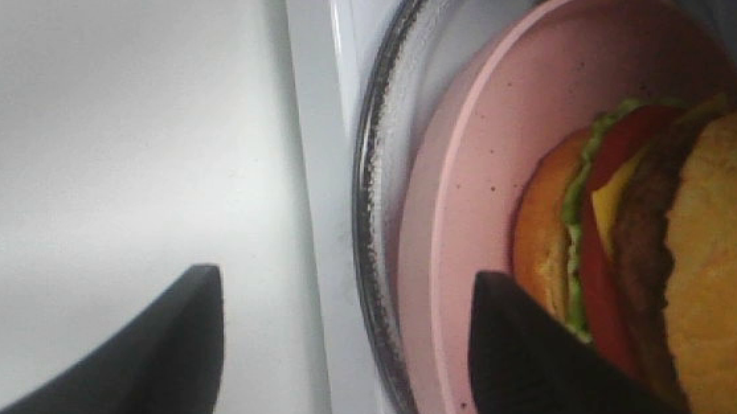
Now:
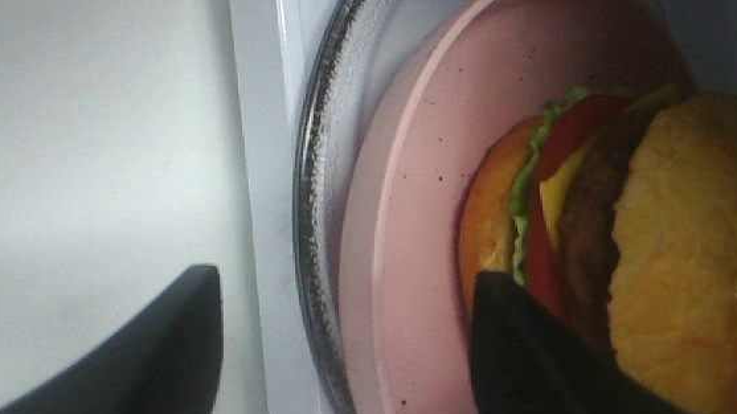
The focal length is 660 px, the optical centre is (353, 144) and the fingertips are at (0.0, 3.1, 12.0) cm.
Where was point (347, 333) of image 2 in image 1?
[406, 335]
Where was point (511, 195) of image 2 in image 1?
[563, 204]
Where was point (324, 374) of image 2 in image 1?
[386, 376]
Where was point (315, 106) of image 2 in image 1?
[371, 121]
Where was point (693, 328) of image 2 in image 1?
out of view
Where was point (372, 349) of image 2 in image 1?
[432, 349]
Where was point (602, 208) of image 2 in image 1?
[655, 216]
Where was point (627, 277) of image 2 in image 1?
[682, 283]
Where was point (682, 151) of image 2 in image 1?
[734, 161]
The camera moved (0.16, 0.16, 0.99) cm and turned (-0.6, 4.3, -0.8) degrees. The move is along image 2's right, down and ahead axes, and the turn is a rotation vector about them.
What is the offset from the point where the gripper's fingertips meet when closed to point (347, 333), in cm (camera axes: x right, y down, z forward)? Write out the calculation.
In image 1: (406, 335)
Lens distortion: small
With the camera's turn undone = (406, 335) rotated by (0.6, -4.3, 0.8) degrees = (354, 327)
Parallax in x = 354 - 347 = 7 px, too small to triangulate
Depth: about 17.6 cm
Right of the camera = (x - centre x) * depth / focal length = (347 - 353) * 17.6 / 660 = -0.2 cm
Down from the camera = (y - centre y) * depth / focal length = (333 - 144) * 17.6 / 660 = 5.0 cm
From the fingertips = (right, down, depth) - fingertips = (-0.2, 5.0, 17.6) - (0.0, 3.1, 12.0) = (-0.2, 1.9, 5.6) cm
Would closing now pinch that exact spot? no
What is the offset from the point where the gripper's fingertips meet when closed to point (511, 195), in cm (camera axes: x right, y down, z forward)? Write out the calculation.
In image 1: (563, 204)
Lens distortion: small
With the camera's turn undone = (563, 204) rotated by (0.6, -4.3, 0.8) degrees = (509, 198)
Parallax in y = 198 - 195 = 3 px, too small to triangulate
Depth: about 19.5 cm
Right of the camera = (x - centre x) * depth / focal length = (511 - 353) * 19.5 / 660 = 4.7 cm
Down from the camera = (y - centre y) * depth / focal length = (195 - 144) * 19.5 / 660 = 1.5 cm
From the fingertips = (right, down, depth) - fingertips = (4.7, 1.5, 19.5) - (0.0, 3.1, 12.0) = (4.7, -1.6, 7.5) cm
Would closing now pinch that exact spot? no
